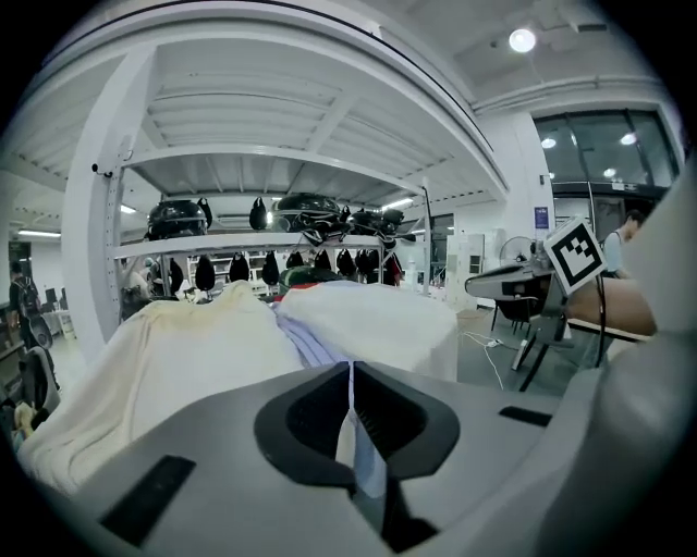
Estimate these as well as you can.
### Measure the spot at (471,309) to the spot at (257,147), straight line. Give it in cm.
About 440.1 cm

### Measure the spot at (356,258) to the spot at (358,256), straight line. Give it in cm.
About 3.2 cm

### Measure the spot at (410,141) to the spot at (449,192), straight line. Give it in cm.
About 221.3 cm

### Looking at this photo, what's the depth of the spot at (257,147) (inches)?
About 22.8 in

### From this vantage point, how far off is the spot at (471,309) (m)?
About 3.249 m

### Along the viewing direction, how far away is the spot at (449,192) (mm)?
About 3319 mm

